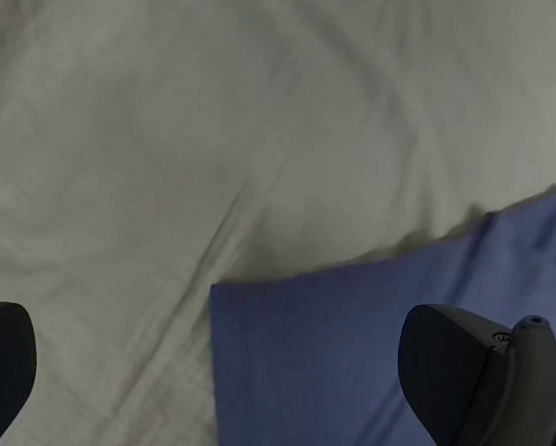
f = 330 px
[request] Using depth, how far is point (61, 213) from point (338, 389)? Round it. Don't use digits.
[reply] nineteen centimetres
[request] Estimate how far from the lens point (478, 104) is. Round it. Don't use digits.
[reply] twenty-four centimetres
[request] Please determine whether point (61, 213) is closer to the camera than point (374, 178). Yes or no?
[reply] yes
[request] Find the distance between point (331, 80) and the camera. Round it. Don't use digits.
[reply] twenty-two centimetres
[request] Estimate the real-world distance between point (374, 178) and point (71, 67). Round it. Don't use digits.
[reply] twenty-three centimetres
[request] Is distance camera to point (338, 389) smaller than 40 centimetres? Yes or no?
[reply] yes
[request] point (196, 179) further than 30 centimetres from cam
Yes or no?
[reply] no
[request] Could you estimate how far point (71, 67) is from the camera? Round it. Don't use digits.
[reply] nineteen centimetres
